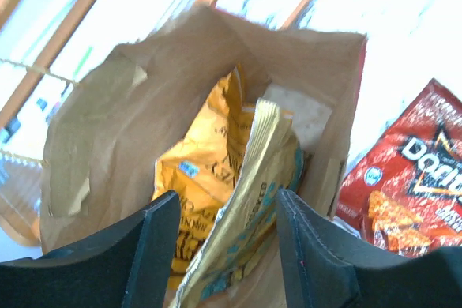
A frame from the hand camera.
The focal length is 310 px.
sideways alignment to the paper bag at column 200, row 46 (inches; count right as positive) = -1
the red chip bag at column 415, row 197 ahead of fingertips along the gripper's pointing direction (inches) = 5
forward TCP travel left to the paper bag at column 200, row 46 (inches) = 6
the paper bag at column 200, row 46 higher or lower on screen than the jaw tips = higher
